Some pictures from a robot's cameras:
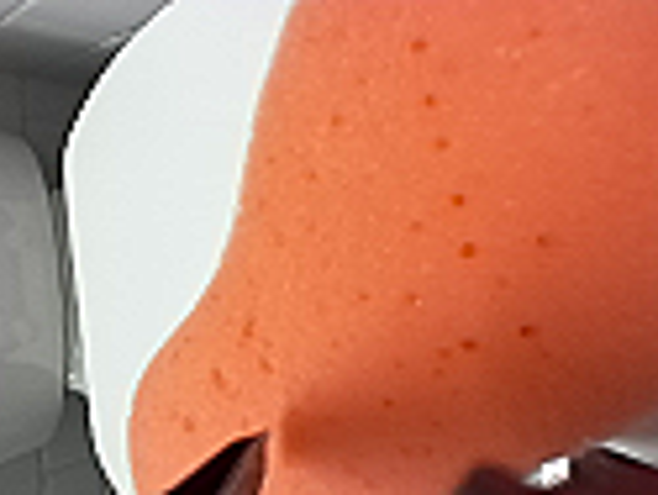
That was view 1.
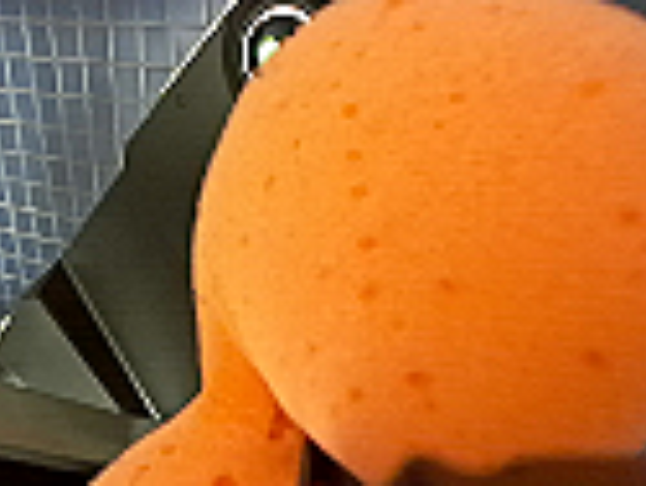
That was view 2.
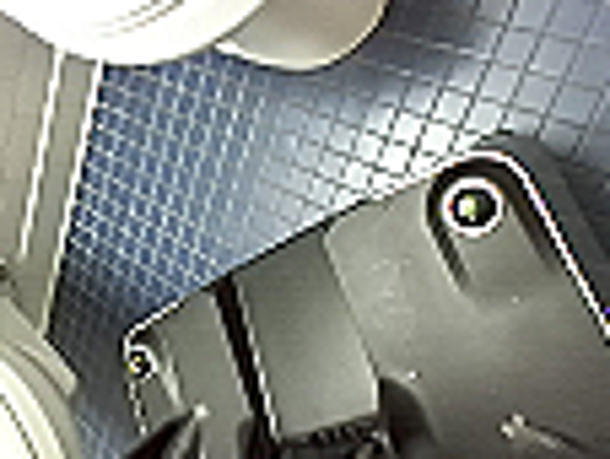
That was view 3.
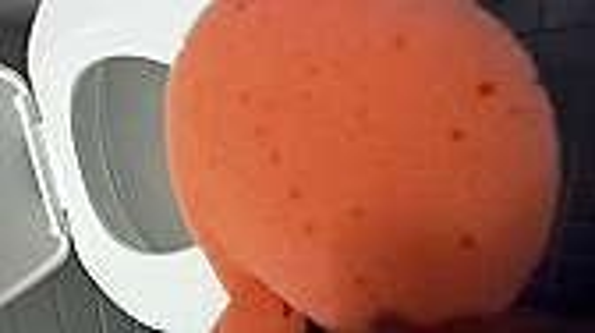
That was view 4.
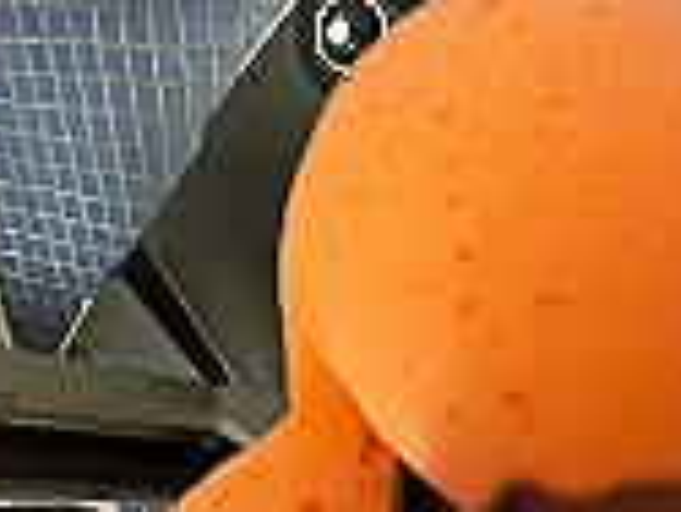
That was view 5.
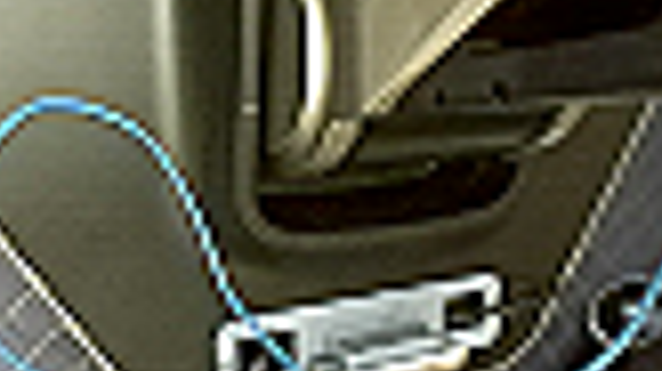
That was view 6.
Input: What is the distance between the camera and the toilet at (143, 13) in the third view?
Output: 17.7 in
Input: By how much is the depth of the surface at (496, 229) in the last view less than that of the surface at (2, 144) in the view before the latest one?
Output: 16.1 in
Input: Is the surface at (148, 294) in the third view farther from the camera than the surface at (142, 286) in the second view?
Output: yes
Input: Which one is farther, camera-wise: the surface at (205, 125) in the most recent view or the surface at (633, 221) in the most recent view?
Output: the surface at (633, 221) in the most recent view
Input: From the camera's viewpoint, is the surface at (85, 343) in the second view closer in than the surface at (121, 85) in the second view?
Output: yes
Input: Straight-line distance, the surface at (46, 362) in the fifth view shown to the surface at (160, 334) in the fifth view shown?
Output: 8.8 in
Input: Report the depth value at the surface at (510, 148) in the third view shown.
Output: 19.2 in
